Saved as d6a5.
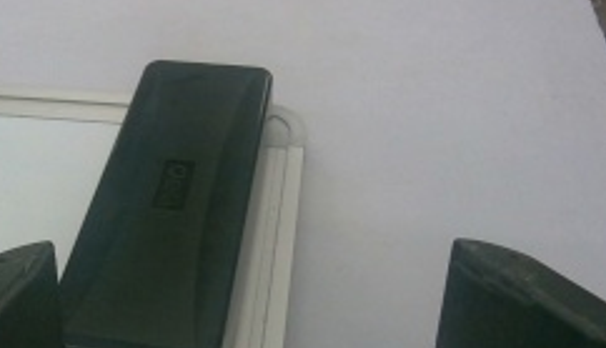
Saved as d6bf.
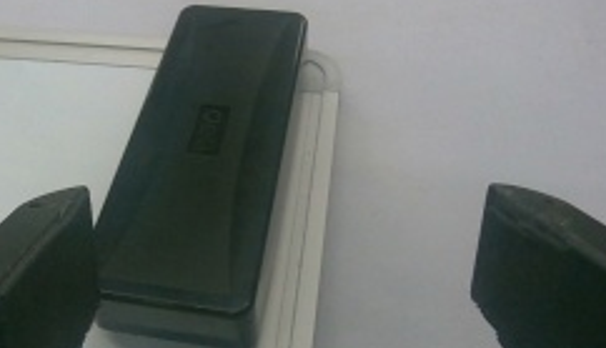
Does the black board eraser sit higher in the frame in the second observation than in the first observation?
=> yes
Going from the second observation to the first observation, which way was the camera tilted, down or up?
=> up
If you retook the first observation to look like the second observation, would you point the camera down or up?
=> down
